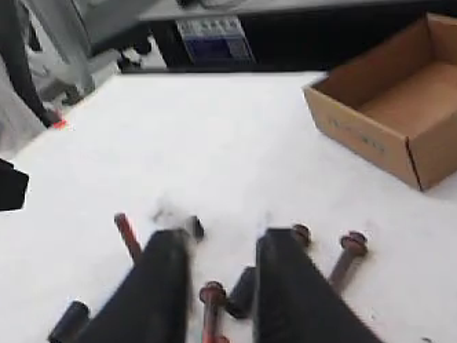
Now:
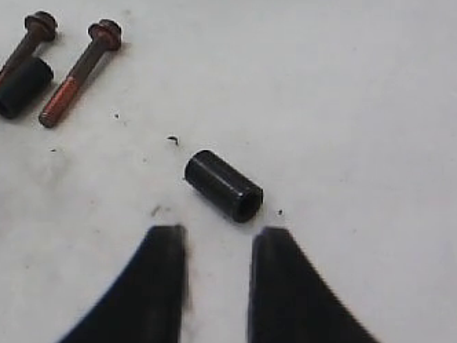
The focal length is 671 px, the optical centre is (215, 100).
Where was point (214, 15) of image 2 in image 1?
[446, 225]
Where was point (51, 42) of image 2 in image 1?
[307, 247]
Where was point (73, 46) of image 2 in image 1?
[326, 252]
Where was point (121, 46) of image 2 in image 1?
[368, 252]
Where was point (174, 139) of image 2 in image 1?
[427, 341]
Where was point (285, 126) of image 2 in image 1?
out of view
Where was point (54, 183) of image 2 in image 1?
out of view
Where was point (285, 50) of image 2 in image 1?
out of view
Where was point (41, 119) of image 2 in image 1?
hidden
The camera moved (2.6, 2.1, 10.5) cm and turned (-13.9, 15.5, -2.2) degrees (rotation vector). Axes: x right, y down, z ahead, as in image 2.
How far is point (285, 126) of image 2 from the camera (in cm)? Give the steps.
Match in image 1: out of view, so can't triangulate
Estimated depth ~ 32.2 cm
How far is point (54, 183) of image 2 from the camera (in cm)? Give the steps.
Match in image 1: out of view, so can't triangulate
Estimated depth ~ 32.3 cm
